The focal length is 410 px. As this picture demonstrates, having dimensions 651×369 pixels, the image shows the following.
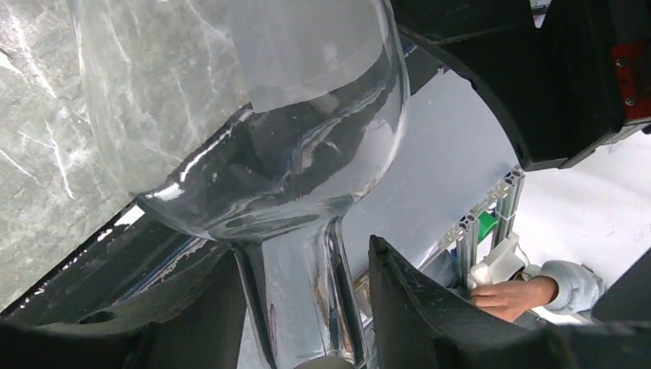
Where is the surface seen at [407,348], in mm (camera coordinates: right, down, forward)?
(16, 31, 77)

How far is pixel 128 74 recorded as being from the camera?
0.106 metres

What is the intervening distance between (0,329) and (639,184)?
5.553ft

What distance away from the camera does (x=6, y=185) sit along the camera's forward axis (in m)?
0.214

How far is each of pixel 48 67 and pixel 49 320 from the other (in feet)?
0.604

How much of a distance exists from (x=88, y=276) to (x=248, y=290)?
0.217 metres

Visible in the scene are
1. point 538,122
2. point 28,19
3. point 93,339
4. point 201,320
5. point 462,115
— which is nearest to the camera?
point 93,339

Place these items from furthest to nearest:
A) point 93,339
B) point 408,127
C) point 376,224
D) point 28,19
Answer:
1. point 376,224
2. point 408,127
3. point 28,19
4. point 93,339

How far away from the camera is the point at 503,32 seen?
0.146 metres

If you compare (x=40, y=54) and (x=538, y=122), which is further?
(x=40, y=54)

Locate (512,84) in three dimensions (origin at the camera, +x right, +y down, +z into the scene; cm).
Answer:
(6.6, -3.5, 14.4)

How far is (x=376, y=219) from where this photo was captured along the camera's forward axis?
510 mm

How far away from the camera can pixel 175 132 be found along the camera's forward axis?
103 mm

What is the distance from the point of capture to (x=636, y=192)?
1375 mm

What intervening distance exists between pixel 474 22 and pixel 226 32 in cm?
9.6

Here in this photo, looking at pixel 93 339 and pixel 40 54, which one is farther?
pixel 40 54

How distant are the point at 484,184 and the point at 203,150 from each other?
665 millimetres

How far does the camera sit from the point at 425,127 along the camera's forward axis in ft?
1.475

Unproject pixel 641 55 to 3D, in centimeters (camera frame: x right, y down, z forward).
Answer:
(7.6, -3.1, 9.8)

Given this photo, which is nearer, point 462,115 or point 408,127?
point 408,127

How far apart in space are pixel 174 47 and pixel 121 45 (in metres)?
0.017

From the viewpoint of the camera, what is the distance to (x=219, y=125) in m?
0.099

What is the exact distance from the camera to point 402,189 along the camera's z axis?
1.664 ft
